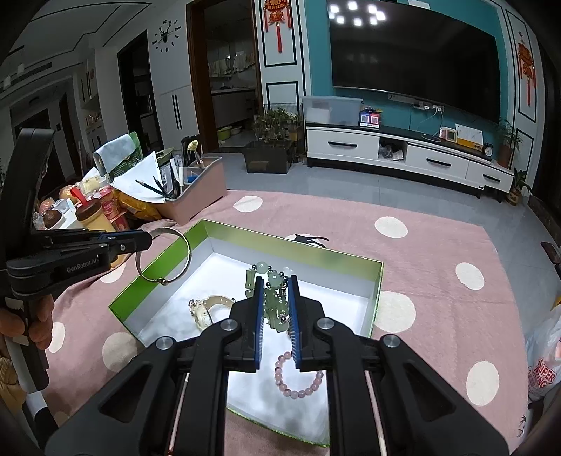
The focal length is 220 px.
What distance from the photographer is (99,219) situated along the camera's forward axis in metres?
0.313

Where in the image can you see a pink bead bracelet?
(298, 377)

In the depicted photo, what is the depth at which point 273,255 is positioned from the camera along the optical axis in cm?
30.5

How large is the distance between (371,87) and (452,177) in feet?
3.332

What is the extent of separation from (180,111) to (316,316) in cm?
298.5

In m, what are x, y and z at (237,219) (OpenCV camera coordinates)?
(-0.085, -0.018, 0.461)

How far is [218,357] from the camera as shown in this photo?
0.056 meters

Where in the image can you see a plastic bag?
[543, 365]

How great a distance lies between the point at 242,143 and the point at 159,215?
8.365ft

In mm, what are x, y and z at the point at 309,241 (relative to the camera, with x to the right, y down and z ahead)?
(57, 25, 385)

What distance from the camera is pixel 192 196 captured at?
462mm

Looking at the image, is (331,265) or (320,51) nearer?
(331,265)

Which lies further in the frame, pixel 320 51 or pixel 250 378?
pixel 320 51

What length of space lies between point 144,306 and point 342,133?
1699 millimetres

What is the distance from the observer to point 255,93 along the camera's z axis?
11.136 feet

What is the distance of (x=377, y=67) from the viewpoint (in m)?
1.283

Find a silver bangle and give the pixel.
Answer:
[163, 254]

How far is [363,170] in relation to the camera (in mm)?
1693

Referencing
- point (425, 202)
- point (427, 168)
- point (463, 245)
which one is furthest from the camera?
point (427, 168)

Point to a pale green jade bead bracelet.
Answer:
[272,298]

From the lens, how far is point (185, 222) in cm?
46.5

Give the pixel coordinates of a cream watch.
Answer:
[207, 307]
